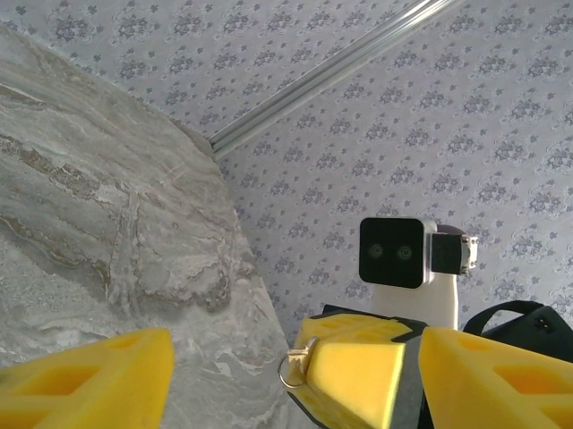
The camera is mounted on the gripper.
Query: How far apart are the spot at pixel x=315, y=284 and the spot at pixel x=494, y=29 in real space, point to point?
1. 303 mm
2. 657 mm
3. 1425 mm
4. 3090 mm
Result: 2
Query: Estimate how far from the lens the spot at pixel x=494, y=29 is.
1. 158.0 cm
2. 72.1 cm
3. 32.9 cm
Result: 2
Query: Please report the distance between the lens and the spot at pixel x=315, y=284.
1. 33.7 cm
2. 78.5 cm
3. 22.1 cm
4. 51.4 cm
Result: 2
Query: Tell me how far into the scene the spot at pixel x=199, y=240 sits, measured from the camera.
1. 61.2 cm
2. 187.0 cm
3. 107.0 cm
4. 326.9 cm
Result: 1
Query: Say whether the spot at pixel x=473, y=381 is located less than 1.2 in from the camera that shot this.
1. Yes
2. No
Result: 2
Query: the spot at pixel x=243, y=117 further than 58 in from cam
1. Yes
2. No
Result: 2
